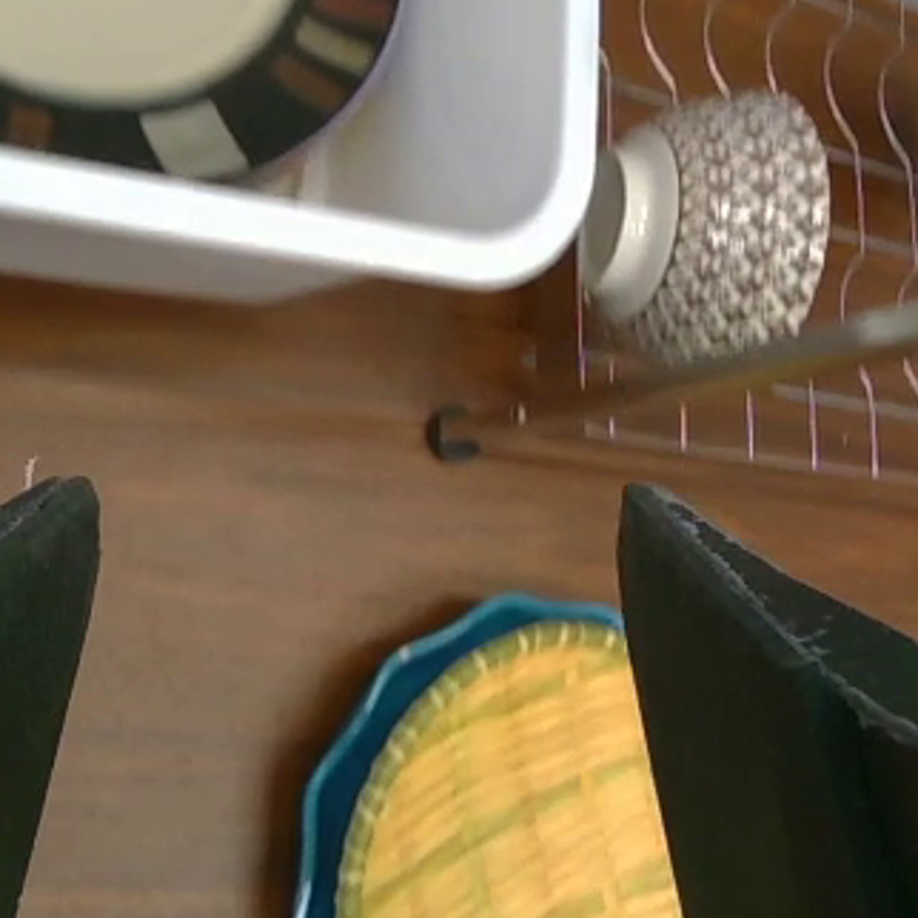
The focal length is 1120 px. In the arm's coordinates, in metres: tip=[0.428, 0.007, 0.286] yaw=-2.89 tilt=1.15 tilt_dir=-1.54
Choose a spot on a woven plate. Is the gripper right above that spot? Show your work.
Woven plate: at (503, 851)
Going straight down, the gripper lands at: (43, 567)
Error right in the image: about 0.166 m
Error up in the image: about -0.100 m
Image right, in the arm's axes = (cos(yaw), sin(yaw)) = (cos(-2.89), sin(-2.89)) = (-0.969, -0.249)
Image up, in the arm's axes = (-sin(yaw), cos(yaw)) = (0.249, -0.969)
Move = error right * image right + error up * image up = 0.166 * (-0.969, -0.249) + (-0.100) * (0.249, -0.969) = (-0.186, 0.056) m
Goal = tip + move = (0.428, 0.007) + (-0.186, 0.056) = (0.242, 0.063) m
Length of the move = sqrt((-0.186)^2 + 0.056^2) = 0.194 m
Lined up (within 0.02 m)? 0.194 >= 0.02, so no
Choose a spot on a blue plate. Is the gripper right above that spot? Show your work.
Blue plate: at (409, 674)
Going straight down, the gripper lands at: (43, 567)
Error right in the image: about 0.128 m
Error up in the image: about -0.036 m
Image right, in the arm's axes = (cos(yaw), sin(yaw)) = (cos(-2.89), sin(-2.89)) = (-0.969, -0.249)
Image up, in the arm's axes = (-sin(yaw), cos(yaw)) = (0.249, -0.969)
Move = error right * image right + error up * image up = 0.128 * (-0.969, -0.249) + (-0.036) * (0.249, -0.969) = (-0.133, 0.003) m
Goal = tip + move = (0.428, 0.007) + (-0.133, 0.003) = (0.295, 0.010) m
Length of the move = sqrt((-0.133)^2 + 0.003^2) = 0.133 m
Lined up (within 0.02 m)? 0.133 >= 0.02, so no
